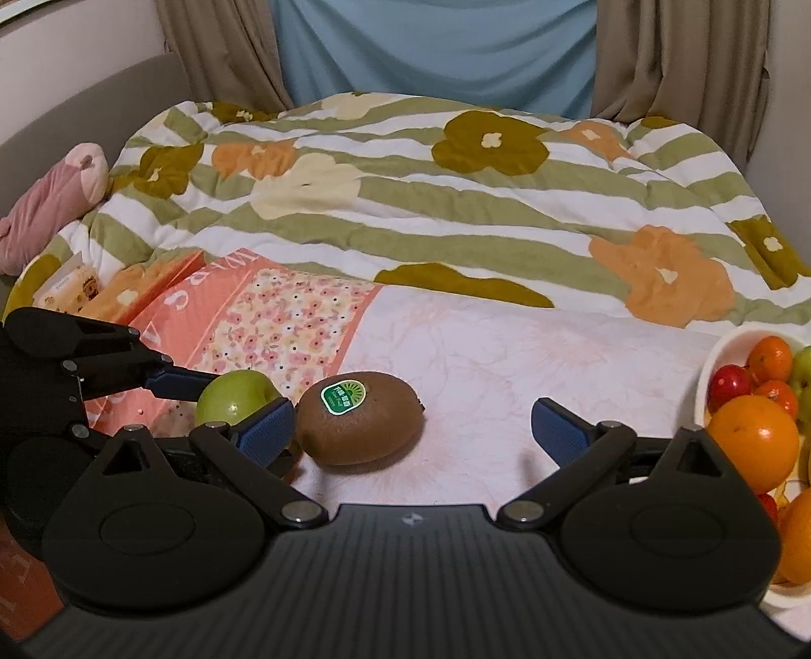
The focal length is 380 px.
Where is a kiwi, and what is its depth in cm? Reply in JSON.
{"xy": [359, 417], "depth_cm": 17.0}
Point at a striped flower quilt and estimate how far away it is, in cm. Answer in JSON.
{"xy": [405, 203], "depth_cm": 65.9}
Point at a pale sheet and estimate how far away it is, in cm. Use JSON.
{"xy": [506, 355], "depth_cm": 22.8}
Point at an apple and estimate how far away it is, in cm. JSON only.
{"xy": [232, 398], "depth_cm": 16.5}
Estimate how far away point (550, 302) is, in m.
0.486
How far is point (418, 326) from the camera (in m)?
0.248
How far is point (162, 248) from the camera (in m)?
0.678
